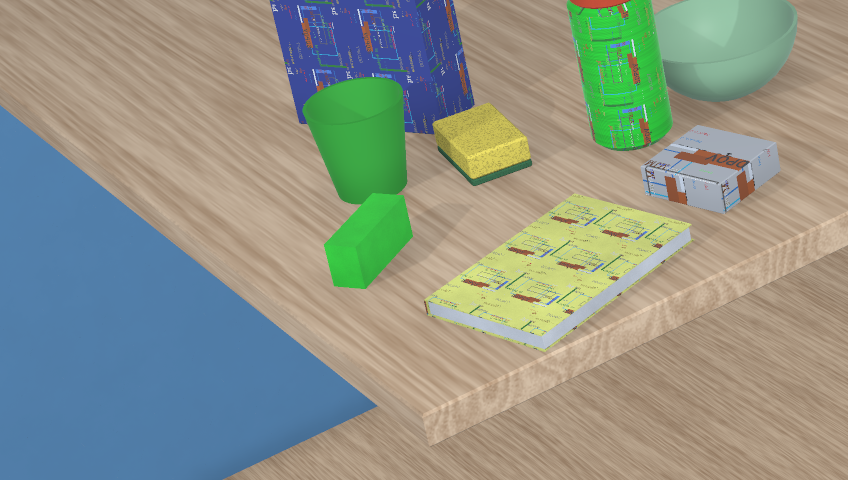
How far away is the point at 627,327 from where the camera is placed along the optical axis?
225.8 cm

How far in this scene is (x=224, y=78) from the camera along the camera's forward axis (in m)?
2.788

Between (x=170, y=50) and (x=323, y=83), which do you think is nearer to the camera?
(x=323, y=83)

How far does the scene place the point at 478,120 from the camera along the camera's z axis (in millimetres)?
2537

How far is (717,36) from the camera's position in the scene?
2.604m

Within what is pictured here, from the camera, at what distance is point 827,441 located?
360.2cm

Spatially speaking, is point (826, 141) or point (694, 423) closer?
point (826, 141)

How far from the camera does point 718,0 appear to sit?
2600mm

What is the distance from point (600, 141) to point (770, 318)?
1427 millimetres

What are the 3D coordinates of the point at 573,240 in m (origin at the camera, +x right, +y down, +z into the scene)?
(0.119, 0.000, 2.347)

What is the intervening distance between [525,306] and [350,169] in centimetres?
27.9

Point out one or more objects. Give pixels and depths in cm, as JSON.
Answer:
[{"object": "sponge", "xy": [482, 144], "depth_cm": 249.5}, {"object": "block", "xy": [368, 241], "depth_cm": 237.4}]

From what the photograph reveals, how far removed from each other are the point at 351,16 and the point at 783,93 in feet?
1.253

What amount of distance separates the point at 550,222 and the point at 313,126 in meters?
0.232

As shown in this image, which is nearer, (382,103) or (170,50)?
(382,103)

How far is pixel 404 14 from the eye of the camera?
254.1 cm

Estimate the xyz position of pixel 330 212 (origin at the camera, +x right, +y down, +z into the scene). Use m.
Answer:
(-0.080, -0.023, 2.505)

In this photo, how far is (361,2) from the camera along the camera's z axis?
2.558 m
